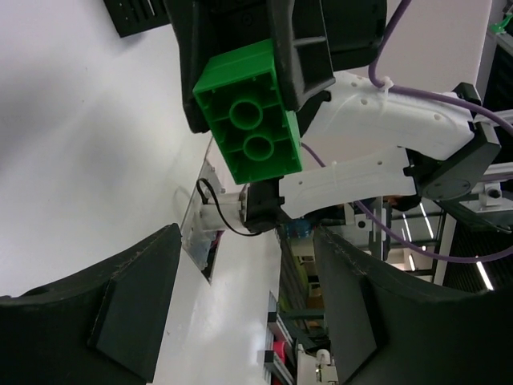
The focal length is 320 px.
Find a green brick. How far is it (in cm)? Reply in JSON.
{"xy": [255, 134], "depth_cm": 12.7}
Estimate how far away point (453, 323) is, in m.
0.048
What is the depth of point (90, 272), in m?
0.090
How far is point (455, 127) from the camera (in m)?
0.339
